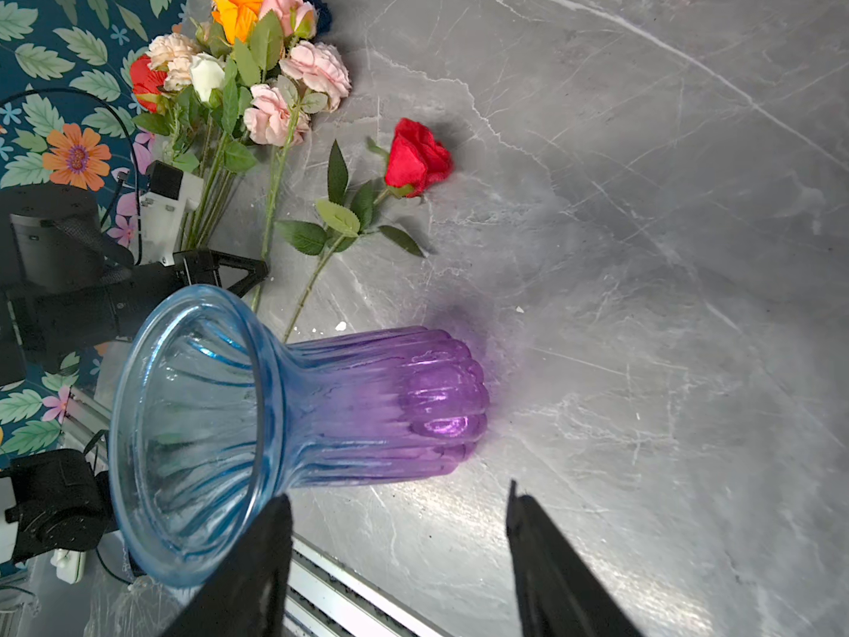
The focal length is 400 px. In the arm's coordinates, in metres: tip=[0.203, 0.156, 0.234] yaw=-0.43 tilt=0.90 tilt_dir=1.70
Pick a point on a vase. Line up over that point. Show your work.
Vase: at (400, 407)
Where the gripper would land: (573, 437)
Gap right in the image ~ -0.065 m
Gap up in the image ~ 0.021 m
Image right, in the arm's axes = (cos(yaw), sin(yaw)) = (cos(-0.43), sin(-0.43)) = (0.909, -0.417)
Image up, in the arm's axes = (-sin(yaw), cos(yaw)) = (0.417, 0.909)
Move = gap right * image right + gap up * image up = -0.065 * (0.909, -0.417) + 0.021 * (0.417, 0.909) = (-0.050, 0.046) m
New position = tip + move = (0.203, 0.156) + (-0.050, 0.046) = (0.153, 0.202) m
Length of the move = sqrt((-0.050)**2 + 0.046**2) = 0.068 m
Lined up already (within 0.02 m)? 0.068 >= 0.02, so no
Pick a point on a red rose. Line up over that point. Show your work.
Red rose: at (420, 162)
Where the gripper would land: (573, 437)
Gap right in the image ~ -0.078 m
Gap up in the image ~ 0.190 m
Image right, in the arm's axes = (cos(yaw), sin(yaw)) = (cos(-0.43), sin(-0.43)) = (0.909, -0.417)
Image up, in the arm's axes = (-sin(yaw), cos(yaw)) = (0.417, 0.909)
Move = gap right * image right + gap up * image up = -0.078 * (0.909, -0.417) + 0.190 * (0.417, 0.909) = (0.008, 0.205) m
New position = tip + move = (0.203, 0.156) + (0.008, 0.205) = (0.211, 0.361) m
Length of the move = sqrt(0.008**2 + 0.205**2) = 0.205 m
Lined up already (within 0.02 m)? 0.205 >= 0.02, so no
